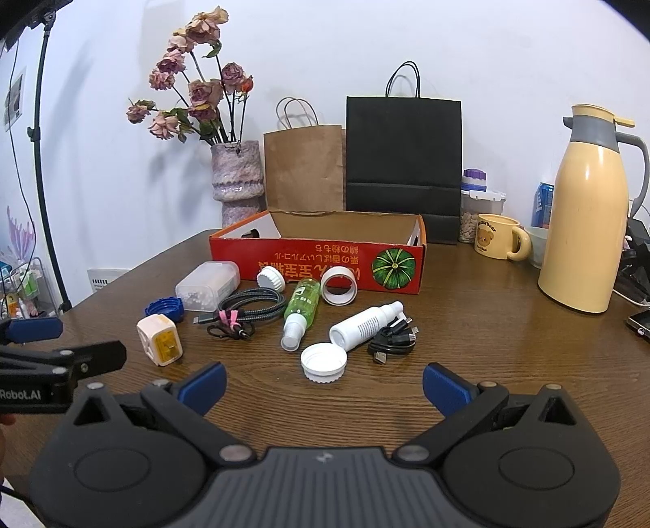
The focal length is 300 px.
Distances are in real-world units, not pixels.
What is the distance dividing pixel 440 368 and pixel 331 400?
0.134m

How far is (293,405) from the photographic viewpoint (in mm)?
230

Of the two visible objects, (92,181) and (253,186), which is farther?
(92,181)

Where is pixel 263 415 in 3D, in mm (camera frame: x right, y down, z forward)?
(-50, 96, 220)

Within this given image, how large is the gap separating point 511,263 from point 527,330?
0.259 meters

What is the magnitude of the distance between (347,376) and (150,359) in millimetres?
207

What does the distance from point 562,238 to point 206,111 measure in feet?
2.332

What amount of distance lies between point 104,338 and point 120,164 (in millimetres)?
857

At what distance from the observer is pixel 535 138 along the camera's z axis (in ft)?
1.860

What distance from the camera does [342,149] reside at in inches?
26.30

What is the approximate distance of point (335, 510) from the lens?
0.133 feet

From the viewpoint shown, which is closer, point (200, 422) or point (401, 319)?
point (200, 422)

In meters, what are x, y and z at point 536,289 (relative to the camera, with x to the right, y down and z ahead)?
(0.343, -0.006, 0.408)

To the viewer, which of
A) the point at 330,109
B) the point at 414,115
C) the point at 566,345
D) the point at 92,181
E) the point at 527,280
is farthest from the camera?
the point at 92,181

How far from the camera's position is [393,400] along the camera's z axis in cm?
23.2

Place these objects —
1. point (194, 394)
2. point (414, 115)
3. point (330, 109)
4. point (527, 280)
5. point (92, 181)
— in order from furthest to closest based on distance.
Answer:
point (92, 181) > point (330, 109) > point (414, 115) > point (527, 280) > point (194, 394)

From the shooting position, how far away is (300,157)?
66.9cm

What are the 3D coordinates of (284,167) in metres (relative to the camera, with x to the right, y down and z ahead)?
(-0.103, -0.310, 0.691)

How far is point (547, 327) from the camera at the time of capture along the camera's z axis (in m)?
0.309

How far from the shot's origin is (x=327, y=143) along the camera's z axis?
646 millimetres

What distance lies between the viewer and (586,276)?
313 millimetres

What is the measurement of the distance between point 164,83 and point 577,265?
3.008 feet

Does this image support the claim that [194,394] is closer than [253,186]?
Yes
